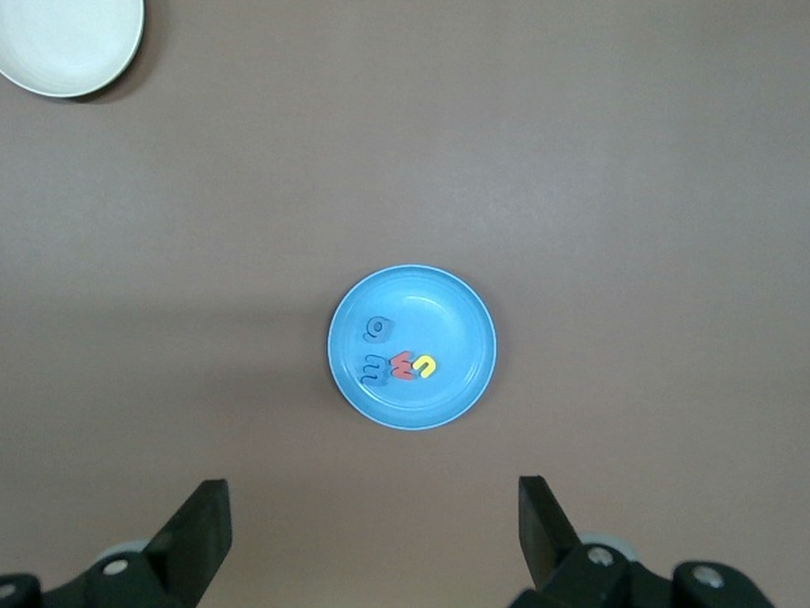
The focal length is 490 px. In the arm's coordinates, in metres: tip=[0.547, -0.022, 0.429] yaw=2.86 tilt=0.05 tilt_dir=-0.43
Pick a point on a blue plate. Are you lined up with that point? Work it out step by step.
Blue plate: at (411, 332)
Going straight down, the gripper lands at: (411, 317)
Gap right in the picture: about 0.000 m
Gap up in the picture: about -0.018 m
Picture right, in the arm's axes = (cos(yaw), sin(yaw)) = (cos(2.86), sin(2.86)) = (-0.961, 0.278)
Picture up, in the arm's axes = (-sin(yaw), cos(yaw)) = (-0.278, -0.961)
Move = gap right * picture right + gap up * picture up = 0.000 * (-0.961, 0.278) + (-0.018) * (-0.278, -0.961) = (0.005, 0.017) m
Goal = tip + move = (0.547, -0.022) + (0.005, 0.017) = (0.552, -0.005) m
Length of the move = sqrt(0.005^2 + 0.017^2) = 0.018 m
Lined up (within 0.02 m)? 0.018 < 0.02, so yes
